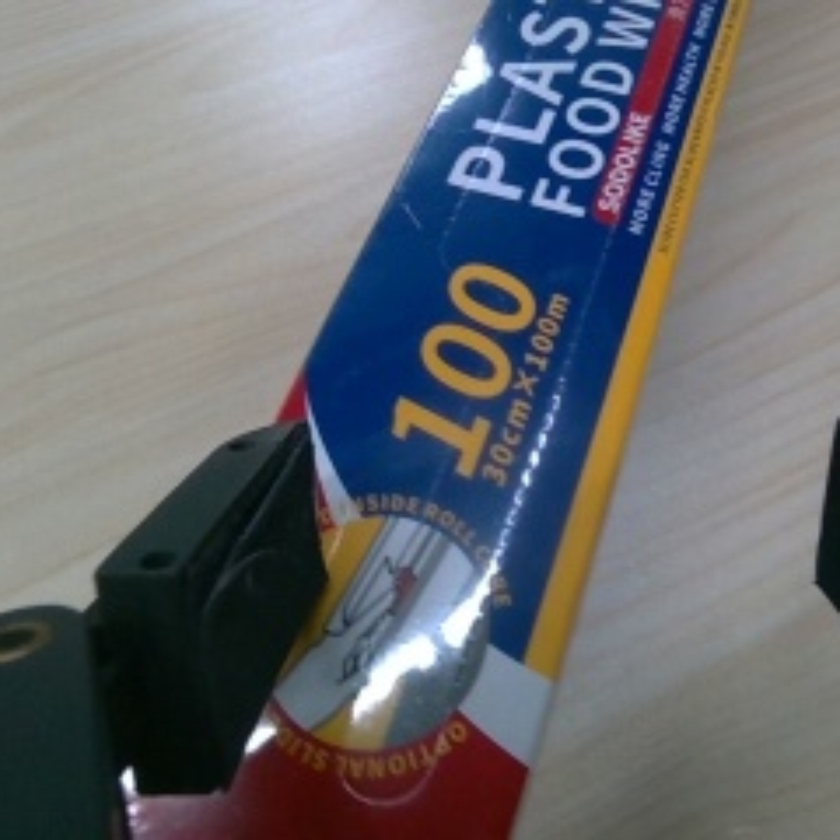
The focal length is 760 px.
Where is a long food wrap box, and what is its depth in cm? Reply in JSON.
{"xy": [463, 393], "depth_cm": 11.5}
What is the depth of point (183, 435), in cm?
16.6
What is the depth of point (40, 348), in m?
0.17
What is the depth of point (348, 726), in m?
0.10
